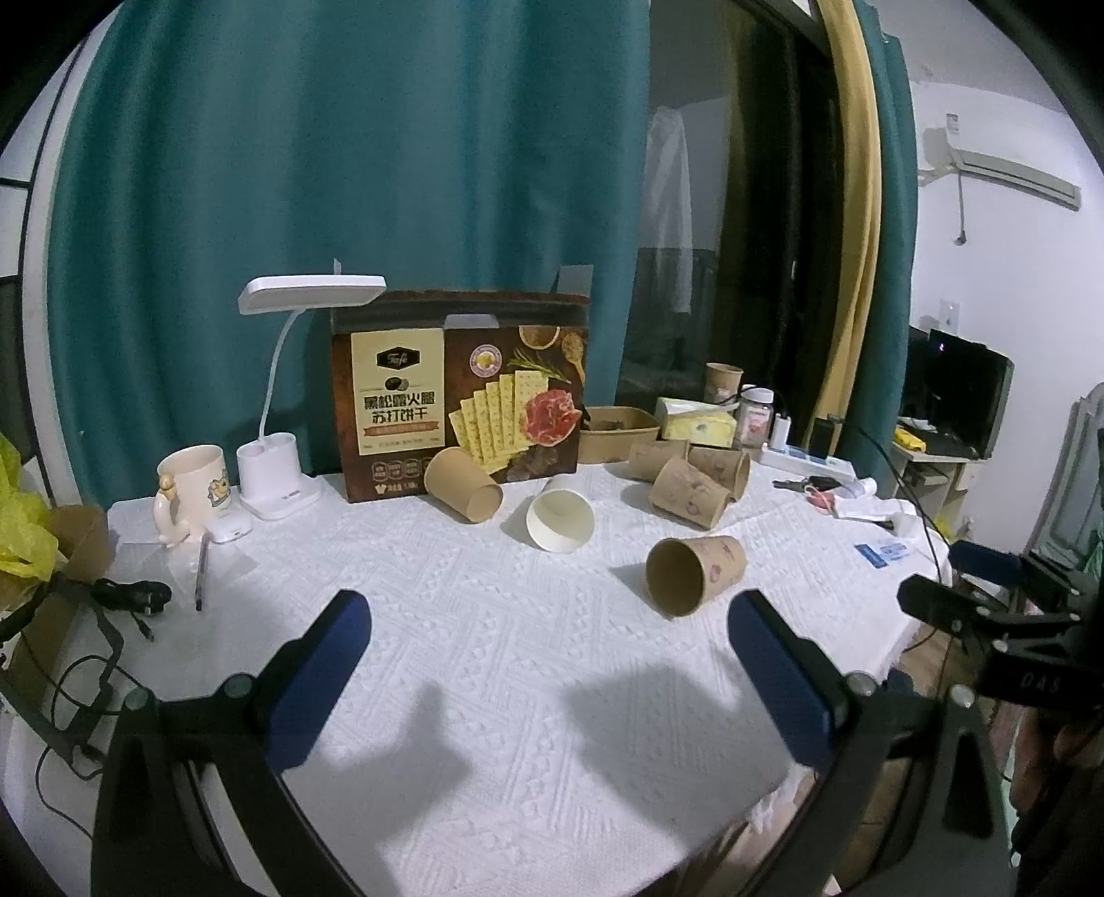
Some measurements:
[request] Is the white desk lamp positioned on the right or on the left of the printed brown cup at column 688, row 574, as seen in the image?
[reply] left
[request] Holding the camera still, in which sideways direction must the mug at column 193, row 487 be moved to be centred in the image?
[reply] right
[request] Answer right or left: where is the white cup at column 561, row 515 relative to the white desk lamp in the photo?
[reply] right
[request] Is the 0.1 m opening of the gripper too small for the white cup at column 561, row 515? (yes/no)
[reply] No
